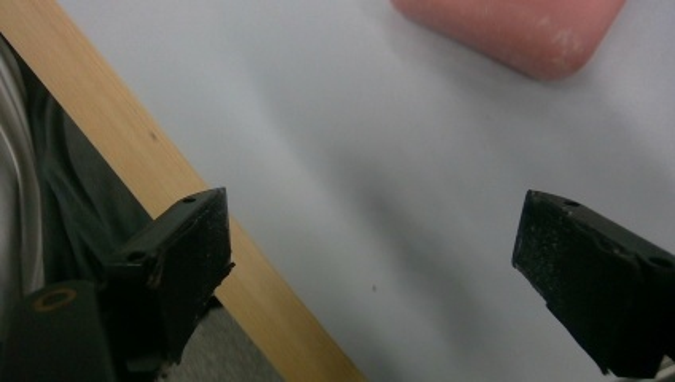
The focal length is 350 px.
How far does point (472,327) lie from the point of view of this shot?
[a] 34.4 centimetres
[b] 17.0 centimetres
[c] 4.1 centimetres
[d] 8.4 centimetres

b

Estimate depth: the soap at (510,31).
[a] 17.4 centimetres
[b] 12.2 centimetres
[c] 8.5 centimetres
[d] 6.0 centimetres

b

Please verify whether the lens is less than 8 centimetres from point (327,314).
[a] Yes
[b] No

b

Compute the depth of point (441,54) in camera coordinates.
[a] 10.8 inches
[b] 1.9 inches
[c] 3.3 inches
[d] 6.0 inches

d

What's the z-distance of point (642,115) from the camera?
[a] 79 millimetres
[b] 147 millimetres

b

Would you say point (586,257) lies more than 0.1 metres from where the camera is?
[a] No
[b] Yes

a

